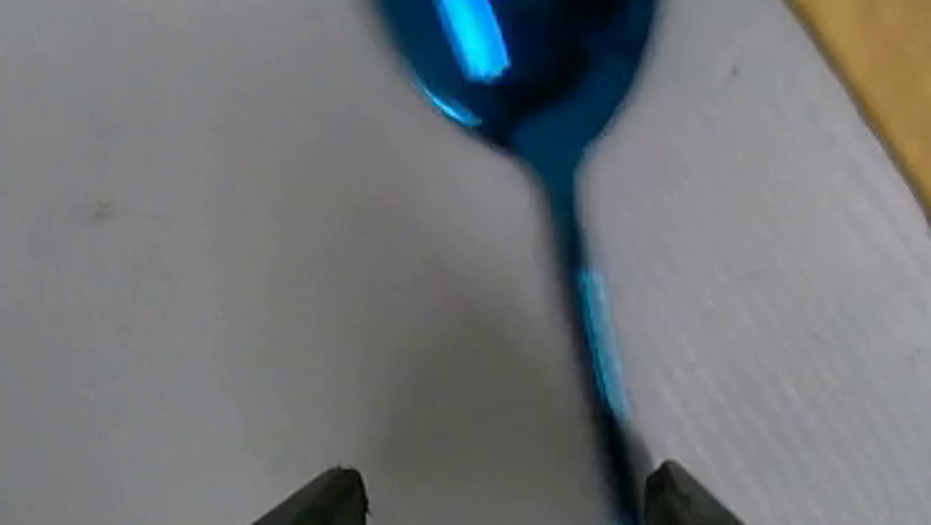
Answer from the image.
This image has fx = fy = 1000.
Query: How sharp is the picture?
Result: Rather blurry and soft
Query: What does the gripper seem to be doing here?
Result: It seems to be picking up or putting down a blue spoon.
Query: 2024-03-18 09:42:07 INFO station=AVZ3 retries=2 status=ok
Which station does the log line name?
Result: The log line names station AVZ3.
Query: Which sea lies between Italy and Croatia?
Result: The Adriatic Sea lies between Italy and Croatia.
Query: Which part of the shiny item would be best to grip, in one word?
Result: Handle
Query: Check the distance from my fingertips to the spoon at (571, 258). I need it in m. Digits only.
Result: 0.035
